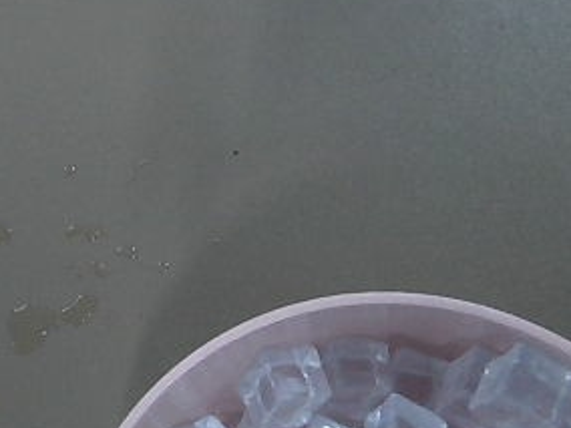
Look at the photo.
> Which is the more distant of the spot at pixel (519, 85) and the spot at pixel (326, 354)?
the spot at pixel (519, 85)
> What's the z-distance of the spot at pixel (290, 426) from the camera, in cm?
approx. 31.4 centimetres
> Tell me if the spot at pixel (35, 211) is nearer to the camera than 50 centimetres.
yes
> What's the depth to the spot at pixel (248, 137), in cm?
approx. 39.3 centimetres
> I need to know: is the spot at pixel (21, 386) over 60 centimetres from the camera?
no
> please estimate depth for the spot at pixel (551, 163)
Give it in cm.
approx. 37.4 centimetres
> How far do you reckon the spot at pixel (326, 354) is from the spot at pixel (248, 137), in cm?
approx. 11.5 centimetres
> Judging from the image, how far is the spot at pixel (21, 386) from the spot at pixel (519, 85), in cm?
approx. 24.1 centimetres
